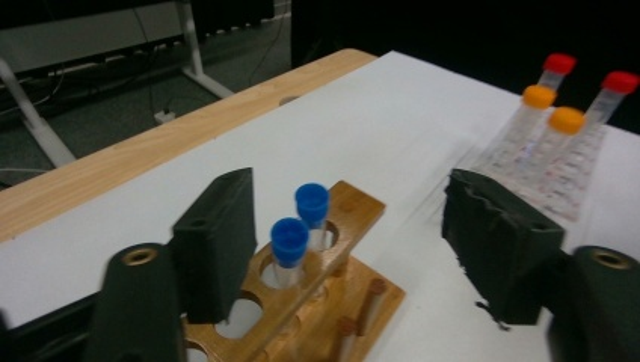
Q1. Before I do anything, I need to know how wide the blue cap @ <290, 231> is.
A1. approximately 1.4 cm

